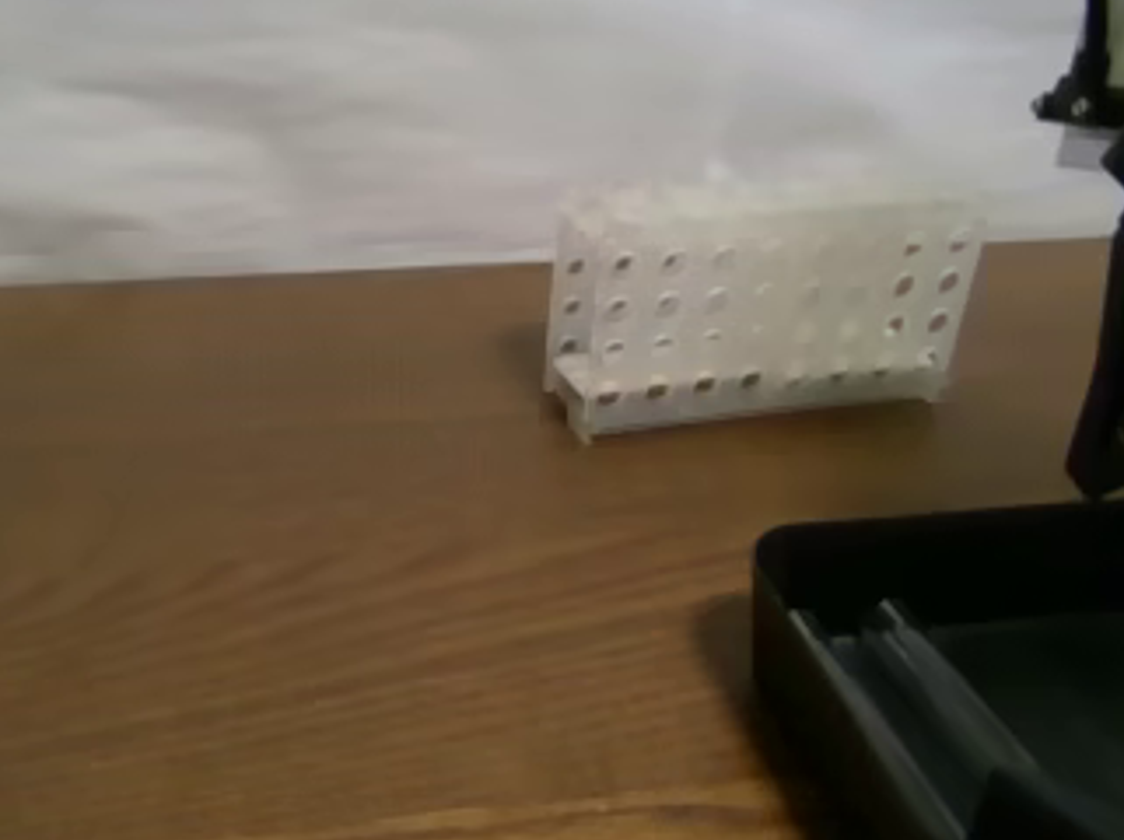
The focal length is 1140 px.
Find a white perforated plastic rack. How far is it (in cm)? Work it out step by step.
Location: (751, 302)
Edges: (550, 322), (971, 272)
Size in pixels = sqrt((971 - 550)^2 + (322 - 272)^2) = 424 px
Actual size: about 18.2 cm
Depth = focal length * actual size / size in pixels = 1140 * 18.2 / 424 = 48.9 cm
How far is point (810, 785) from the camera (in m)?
0.322
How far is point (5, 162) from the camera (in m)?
0.568
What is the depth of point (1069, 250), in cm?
67.8
